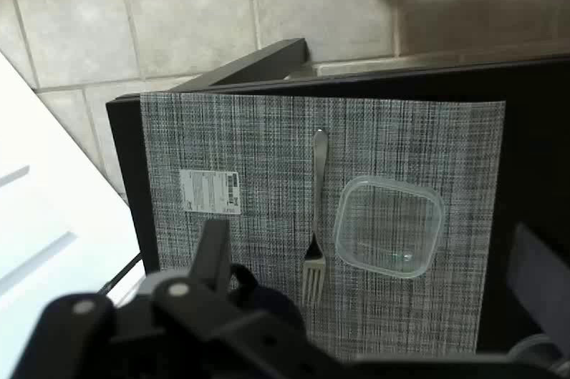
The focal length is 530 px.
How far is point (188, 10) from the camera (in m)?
1.19
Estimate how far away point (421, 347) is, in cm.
52.5
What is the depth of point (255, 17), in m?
1.15
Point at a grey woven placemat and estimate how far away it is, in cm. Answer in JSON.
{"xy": [272, 139], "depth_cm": 48.8}
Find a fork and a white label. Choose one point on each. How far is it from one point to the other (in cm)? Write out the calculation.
Fork: at (316, 209), depth ≈ 49.9 cm
White label: at (210, 191), depth ≈ 52.4 cm
Gap in the image plane ≈ 10.5 cm
Depth gap = 52.4 − 49.9 = 2.5 cm
Distance = √(gap in the image plane² + depth gap²) = √(10.5² + 2.5²) = 10.8 cm
